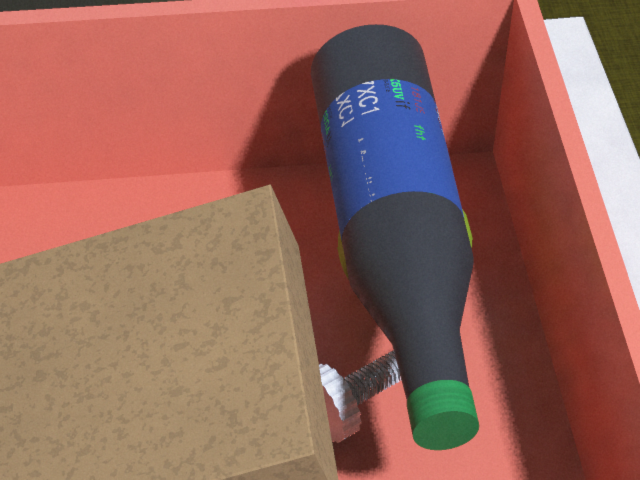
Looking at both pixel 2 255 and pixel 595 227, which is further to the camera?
pixel 2 255

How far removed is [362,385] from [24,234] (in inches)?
8.66

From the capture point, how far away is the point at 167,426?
2.595 feet

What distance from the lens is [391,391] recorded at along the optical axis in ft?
3.16

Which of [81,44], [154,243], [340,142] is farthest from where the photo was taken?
[81,44]

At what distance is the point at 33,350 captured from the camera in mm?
837

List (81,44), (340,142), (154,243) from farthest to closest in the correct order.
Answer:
(81,44) → (340,142) → (154,243)

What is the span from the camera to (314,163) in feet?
3.52

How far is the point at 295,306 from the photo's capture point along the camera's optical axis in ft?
2.72

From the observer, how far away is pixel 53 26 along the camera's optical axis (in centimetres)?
97.5

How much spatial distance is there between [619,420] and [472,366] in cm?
13.2

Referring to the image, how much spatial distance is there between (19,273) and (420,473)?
22.1cm

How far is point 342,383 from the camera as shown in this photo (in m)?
0.92

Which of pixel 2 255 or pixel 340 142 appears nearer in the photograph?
pixel 340 142

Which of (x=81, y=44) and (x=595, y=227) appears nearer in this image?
(x=595, y=227)

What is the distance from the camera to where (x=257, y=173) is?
3.502 feet

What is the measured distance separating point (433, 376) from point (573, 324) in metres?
0.12

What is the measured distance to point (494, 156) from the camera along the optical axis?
108.3 centimetres

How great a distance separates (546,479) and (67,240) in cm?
29.3

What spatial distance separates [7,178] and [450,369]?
1.077ft

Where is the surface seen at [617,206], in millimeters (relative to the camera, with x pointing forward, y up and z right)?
(1063, 19, 168)

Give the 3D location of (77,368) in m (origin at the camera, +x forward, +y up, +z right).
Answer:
(0.824, -0.056, -0.106)

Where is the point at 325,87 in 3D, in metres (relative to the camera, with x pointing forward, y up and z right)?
(0.949, 0.077, 0.003)
